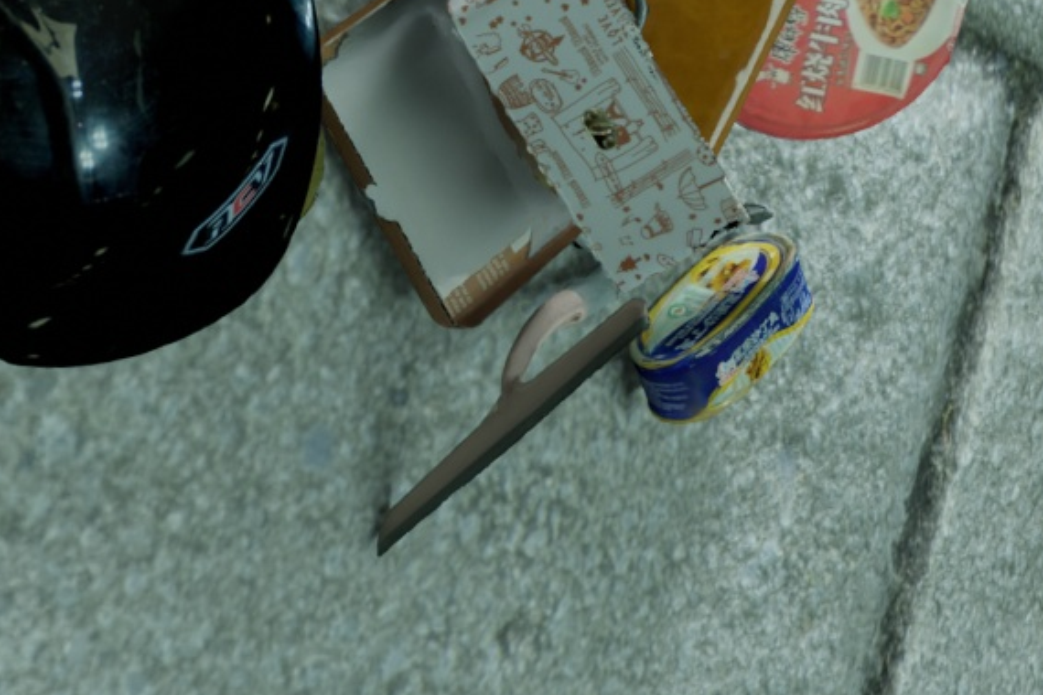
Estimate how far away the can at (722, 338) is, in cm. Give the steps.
Edges: (645, 399), (796, 248)
Actual size ≈ 13.9 cm
Size in the image = √((796 - 645)² + (399 - 248)²) = 214 px
Focal length ≈ 1680 px
Distance = focal length × actual size / size in the image = 1680 × 13.9 / 214 = 109.1 cm
